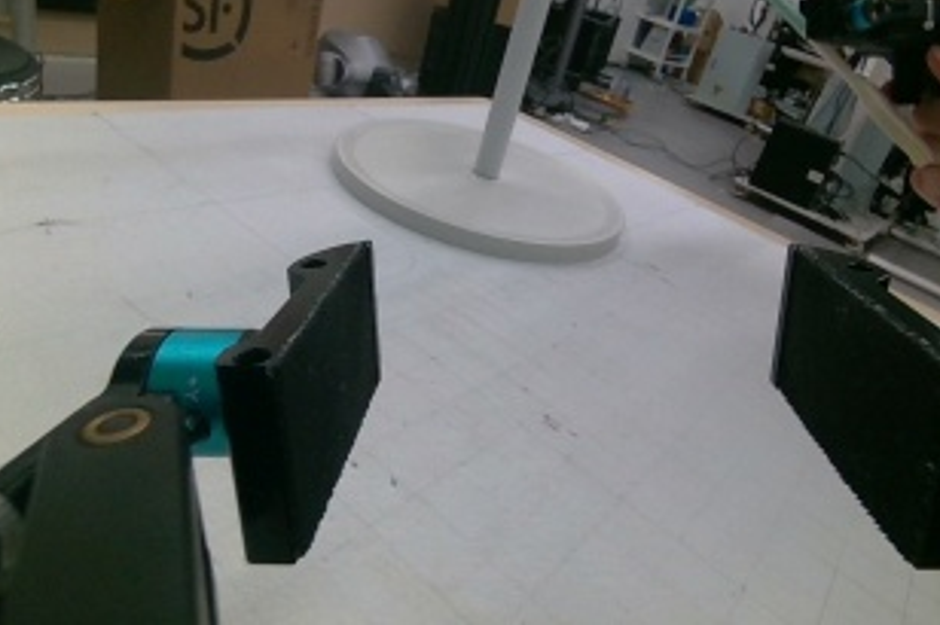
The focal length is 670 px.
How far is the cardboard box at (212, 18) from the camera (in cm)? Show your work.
True span ≈ 56.0 cm
Edge pixels: (99, 18), (318, 18)
Span in pixels = 318 - 99 = 219 px
Distance from the camera = focal length * true span / span in pixels = 670 * 56.0 / 219 = 171.3 cm
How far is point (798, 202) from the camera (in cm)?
300.7
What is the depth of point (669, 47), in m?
4.696
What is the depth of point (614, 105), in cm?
370.2
